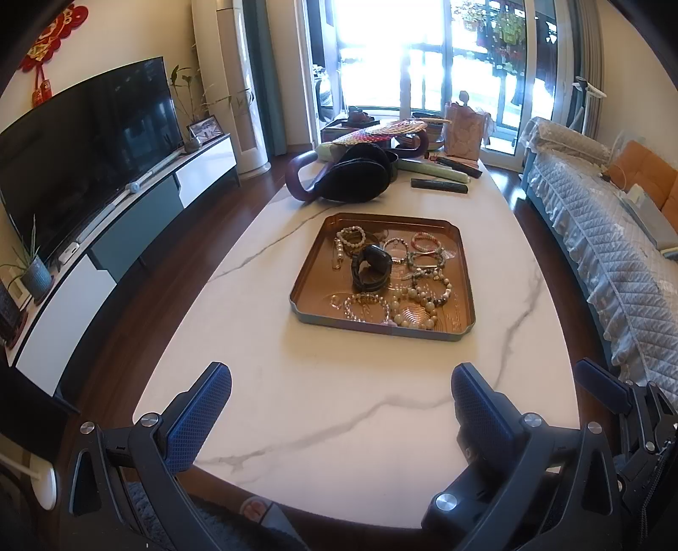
What depth does the camera see the point at 315,97 at? Roughly is fine.
=> 183 cm
Can you tell how far the point at 320,326 is from the camera? Roughly is fine.
=> 34 cm
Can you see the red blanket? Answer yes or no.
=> no
